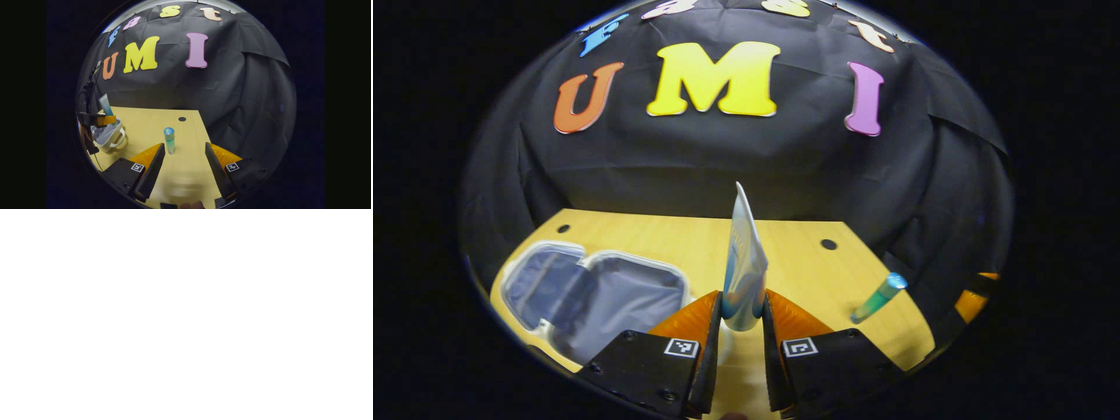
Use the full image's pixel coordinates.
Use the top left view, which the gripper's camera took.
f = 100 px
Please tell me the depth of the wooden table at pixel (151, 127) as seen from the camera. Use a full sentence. The distance from the camera to the wooden table at pixel (151, 127) is 49.2 centimetres.
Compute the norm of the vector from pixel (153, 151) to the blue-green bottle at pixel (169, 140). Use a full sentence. The distance separating pixel (153, 151) and the blue-green bottle at pixel (169, 140) is roughly 18.0 centimetres.
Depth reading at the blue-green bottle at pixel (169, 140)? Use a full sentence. Measured from the camera, the blue-green bottle at pixel (169, 140) is 28.0 centimetres away.
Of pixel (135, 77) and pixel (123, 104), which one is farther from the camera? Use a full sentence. In terms of distance to the camera, between pixel (123, 104) and pixel (135, 77) the larger belongs to pixel (123, 104).
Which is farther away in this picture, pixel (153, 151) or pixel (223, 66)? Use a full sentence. In terms of distance to the camera, between pixel (153, 151) and pixel (223, 66) the larger belongs to pixel (223, 66).
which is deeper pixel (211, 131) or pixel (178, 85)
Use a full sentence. Of pixel (211, 131) and pixel (178, 85), the one farther from the camera is pixel (211, 131).
